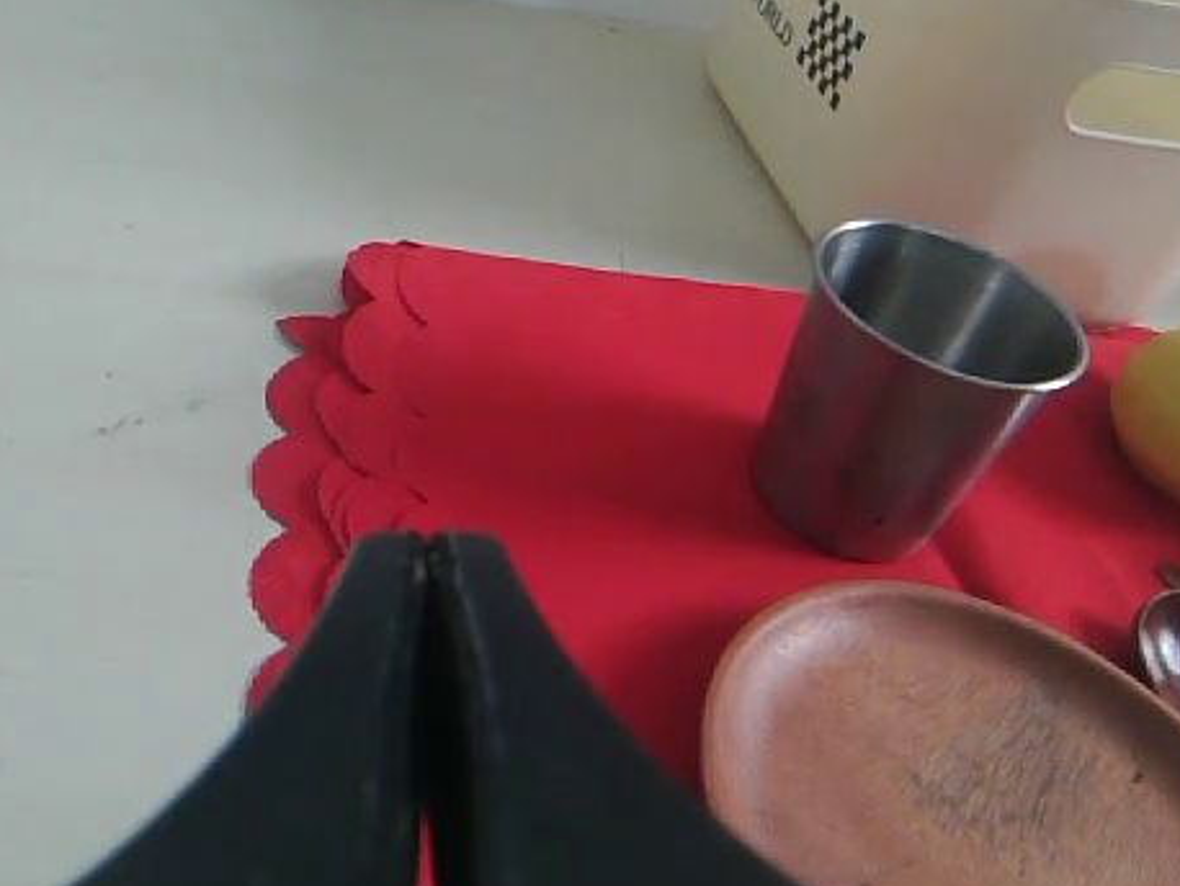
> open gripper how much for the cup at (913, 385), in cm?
6.7 cm
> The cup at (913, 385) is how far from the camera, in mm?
330 mm
